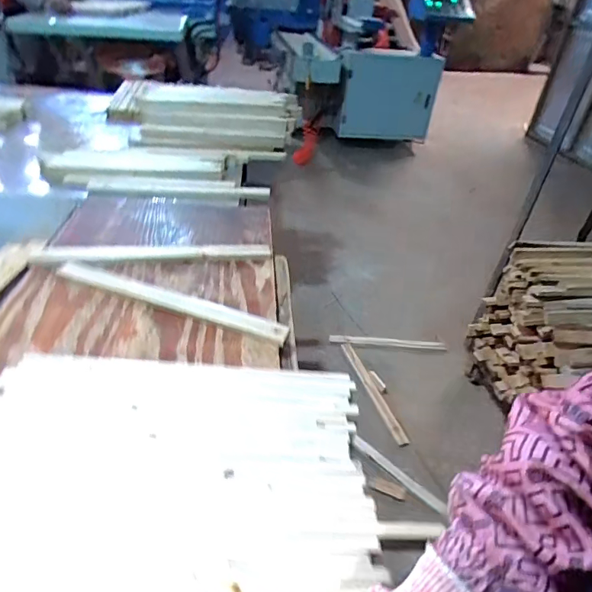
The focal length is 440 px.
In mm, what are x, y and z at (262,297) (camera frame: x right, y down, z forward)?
(-68, 2, 883)

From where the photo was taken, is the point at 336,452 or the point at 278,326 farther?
the point at 278,326

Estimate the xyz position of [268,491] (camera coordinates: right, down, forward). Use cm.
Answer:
(-3.3, 23.9, 54.0)

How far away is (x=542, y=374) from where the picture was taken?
1.21 meters

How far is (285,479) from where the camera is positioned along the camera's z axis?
0.55 metres

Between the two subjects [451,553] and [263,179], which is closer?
[451,553]

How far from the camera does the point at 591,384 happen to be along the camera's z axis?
353 millimetres

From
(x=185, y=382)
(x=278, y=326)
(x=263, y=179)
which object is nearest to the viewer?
(x=185, y=382)

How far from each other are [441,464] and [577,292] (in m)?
0.66

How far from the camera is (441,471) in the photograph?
1.36 metres

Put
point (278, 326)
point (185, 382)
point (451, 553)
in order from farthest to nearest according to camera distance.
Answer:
point (278, 326), point (185, 382), point (451, 553)

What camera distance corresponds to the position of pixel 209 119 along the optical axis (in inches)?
69.10

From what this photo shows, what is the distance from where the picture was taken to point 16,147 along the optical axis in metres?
1.58

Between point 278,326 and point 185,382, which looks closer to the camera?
point 185,382

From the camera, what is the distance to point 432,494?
131.3 centimetres

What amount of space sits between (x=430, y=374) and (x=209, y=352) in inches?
46.57

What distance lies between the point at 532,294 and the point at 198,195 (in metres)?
1.04

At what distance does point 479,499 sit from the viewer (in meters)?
0.35

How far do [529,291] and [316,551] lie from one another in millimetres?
1110

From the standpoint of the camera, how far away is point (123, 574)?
450mm

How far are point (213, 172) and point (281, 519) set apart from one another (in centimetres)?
117.5

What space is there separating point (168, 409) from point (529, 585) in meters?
0.45

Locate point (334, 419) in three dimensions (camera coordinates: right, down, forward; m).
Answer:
(0.054, 0.175, 0.624)
